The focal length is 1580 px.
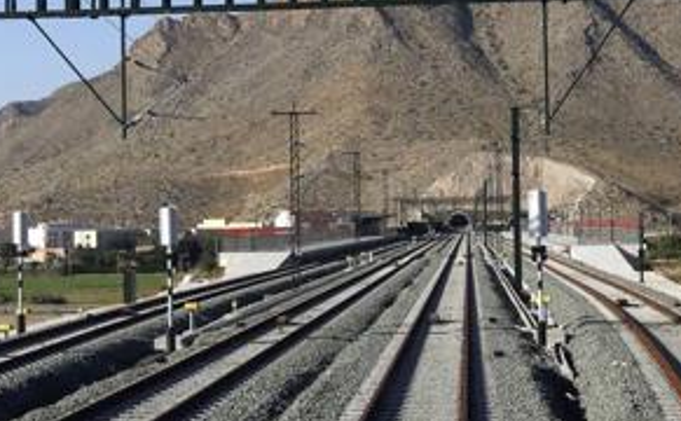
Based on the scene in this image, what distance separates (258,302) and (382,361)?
71.5ft

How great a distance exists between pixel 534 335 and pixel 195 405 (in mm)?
14289

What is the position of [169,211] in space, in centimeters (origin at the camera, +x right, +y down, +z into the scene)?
(-328, 3, 3037)

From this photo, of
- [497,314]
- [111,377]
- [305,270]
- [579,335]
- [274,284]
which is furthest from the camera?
[305,270]

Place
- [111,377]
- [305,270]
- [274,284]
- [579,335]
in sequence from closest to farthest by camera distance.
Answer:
[111,377]
[579,335]
[274,284]
[305,270]

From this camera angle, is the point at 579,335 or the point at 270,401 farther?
the point at 579,335

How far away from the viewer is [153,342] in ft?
114

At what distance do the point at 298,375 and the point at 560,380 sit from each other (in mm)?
4416

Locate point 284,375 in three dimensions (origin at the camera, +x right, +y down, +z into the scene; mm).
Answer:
(-932, 2737, 26100)

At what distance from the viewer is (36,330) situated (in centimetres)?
3732

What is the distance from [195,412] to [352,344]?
37.4 feet

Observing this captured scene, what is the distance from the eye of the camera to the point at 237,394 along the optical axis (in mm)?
23503

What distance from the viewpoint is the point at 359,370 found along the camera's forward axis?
2707 centimetres

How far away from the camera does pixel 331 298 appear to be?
52.8m

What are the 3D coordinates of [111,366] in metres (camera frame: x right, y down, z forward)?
(-4.38, 2.97, 30.08)

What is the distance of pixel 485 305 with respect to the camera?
48412 mm

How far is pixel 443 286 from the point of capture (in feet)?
199

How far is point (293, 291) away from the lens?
2287 inches

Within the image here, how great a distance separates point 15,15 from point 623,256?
5222cm

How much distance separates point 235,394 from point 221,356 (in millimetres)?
7185

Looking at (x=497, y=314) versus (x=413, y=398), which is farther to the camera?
(x=497, y=314)

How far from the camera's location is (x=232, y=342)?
110 feet

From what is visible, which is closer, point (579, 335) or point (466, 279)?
point (579, 335)
